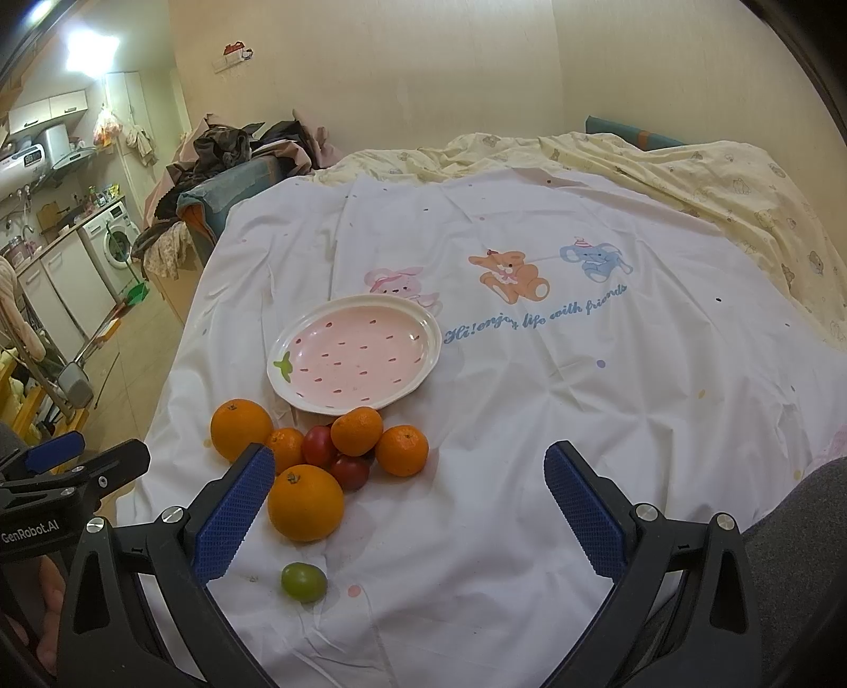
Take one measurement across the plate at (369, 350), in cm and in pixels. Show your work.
Actual span ≈ 19.7 cm
Opposite edges: (267, 368), (441, 340)
Span in the image = √((441 - 267)² + (368 - 340)²) = 176 px
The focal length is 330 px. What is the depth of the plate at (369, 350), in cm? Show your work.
Distance = focal length · actual span / span in the image = 330 · 19.7 / 176 = 36.9 cm
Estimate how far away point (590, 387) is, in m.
0.291
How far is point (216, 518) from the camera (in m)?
0.068
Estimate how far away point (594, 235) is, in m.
0.506
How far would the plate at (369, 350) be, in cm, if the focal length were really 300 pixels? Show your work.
Distance = focal length · actual span / span in the image = 300 · 19.7 / 176 = 33.6 cm
